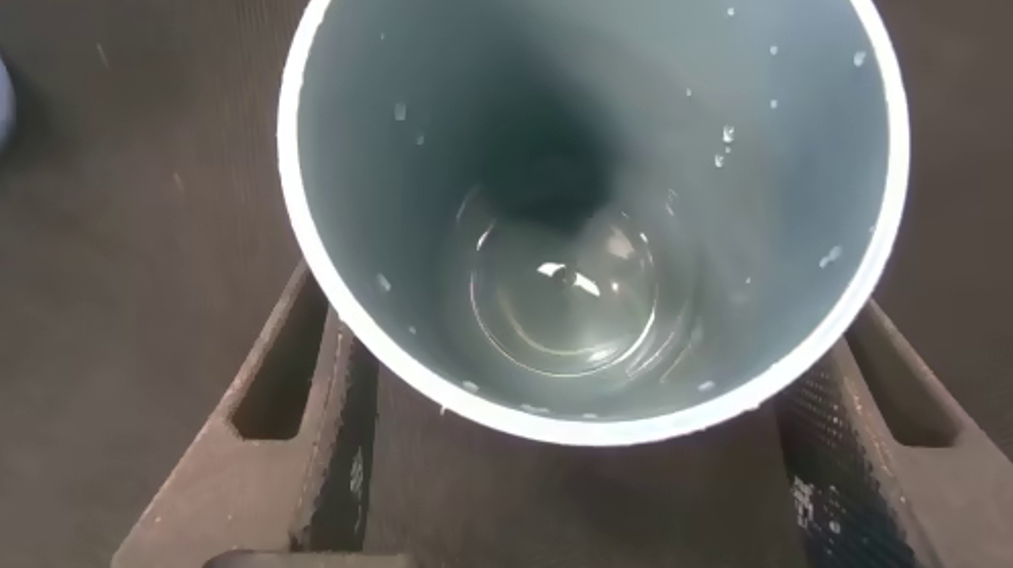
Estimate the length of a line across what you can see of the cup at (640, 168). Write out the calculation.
Actual size: about 7.4 cm
Opposite edges: (280, 168), (908, 168)
Size in pixels = 908 - 280 = 628 px
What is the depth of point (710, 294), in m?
0.141
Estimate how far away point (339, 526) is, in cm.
8.7
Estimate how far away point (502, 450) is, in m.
0.171
